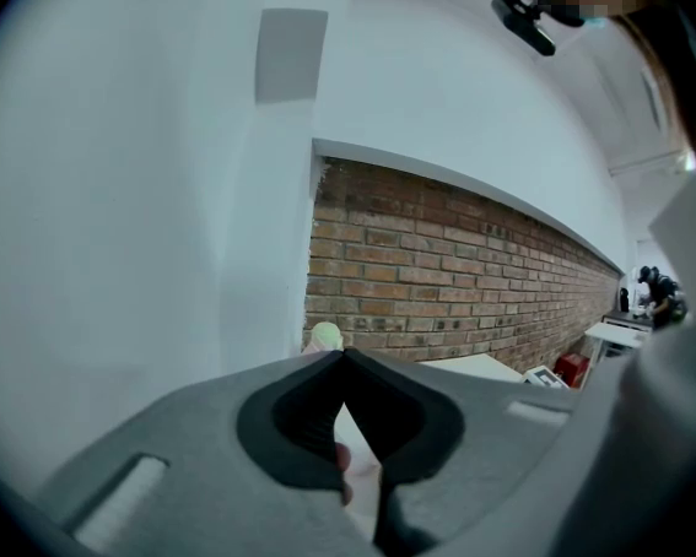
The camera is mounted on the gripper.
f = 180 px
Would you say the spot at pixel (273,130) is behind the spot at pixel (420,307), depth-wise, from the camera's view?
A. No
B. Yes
A
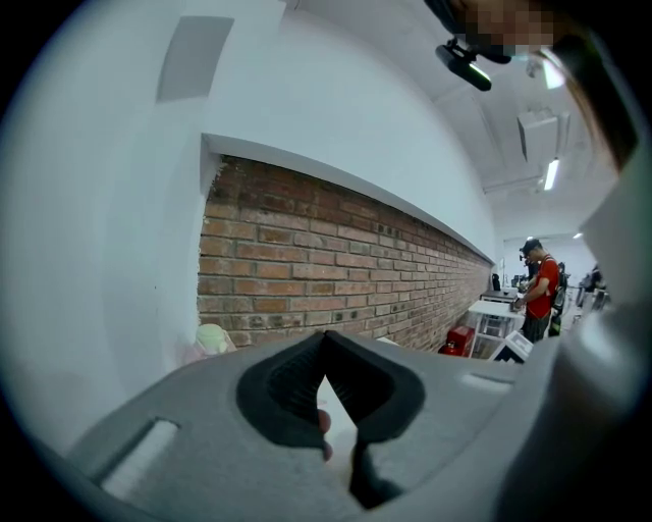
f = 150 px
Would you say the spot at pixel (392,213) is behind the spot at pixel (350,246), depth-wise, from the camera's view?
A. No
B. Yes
B
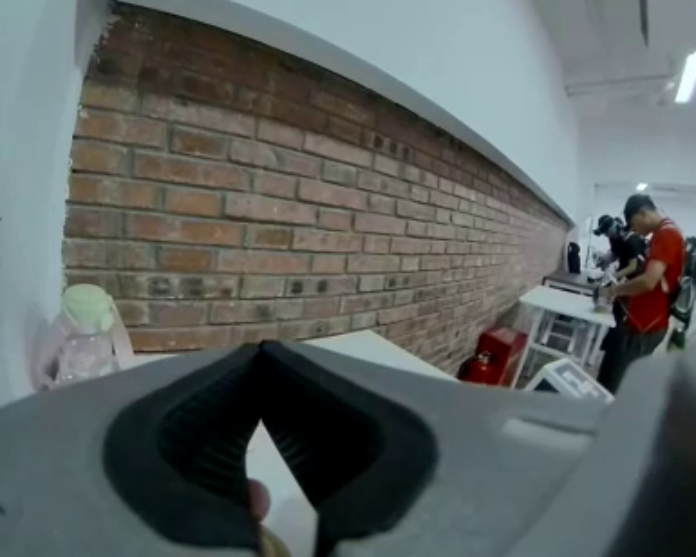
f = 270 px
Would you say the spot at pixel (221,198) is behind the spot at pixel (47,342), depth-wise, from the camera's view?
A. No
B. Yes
B
